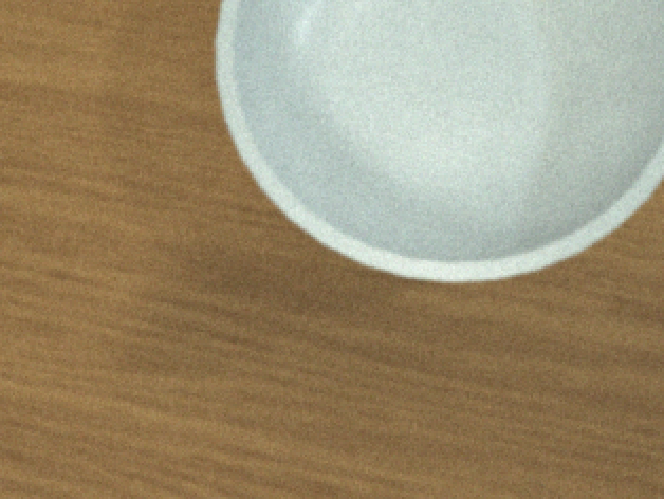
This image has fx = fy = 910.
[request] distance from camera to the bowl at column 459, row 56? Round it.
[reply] around 0.17 m
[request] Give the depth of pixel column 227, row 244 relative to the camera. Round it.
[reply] around 0.17 m
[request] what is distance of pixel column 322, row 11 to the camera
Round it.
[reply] around 0.17 m
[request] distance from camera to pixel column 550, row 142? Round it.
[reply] around 0.17 m
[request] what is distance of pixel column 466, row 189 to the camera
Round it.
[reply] around 0.17 m
